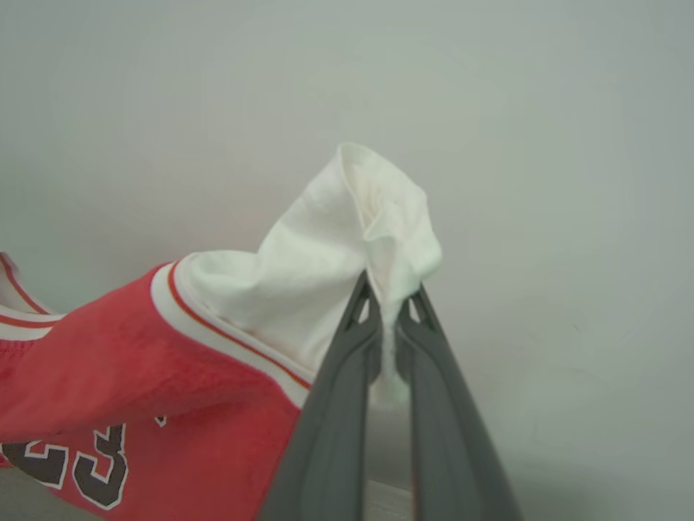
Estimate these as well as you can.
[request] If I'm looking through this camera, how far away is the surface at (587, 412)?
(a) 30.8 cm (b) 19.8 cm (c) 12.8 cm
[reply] (a)
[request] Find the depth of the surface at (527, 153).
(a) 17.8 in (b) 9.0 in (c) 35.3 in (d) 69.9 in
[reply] (b)
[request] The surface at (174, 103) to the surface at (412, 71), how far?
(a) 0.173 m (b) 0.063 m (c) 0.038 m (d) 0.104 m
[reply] (a)
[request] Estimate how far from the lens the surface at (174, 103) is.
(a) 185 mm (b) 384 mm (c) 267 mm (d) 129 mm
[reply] (c)
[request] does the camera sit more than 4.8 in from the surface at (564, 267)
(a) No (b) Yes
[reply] (b)
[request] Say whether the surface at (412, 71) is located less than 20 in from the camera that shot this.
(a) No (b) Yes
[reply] (b)
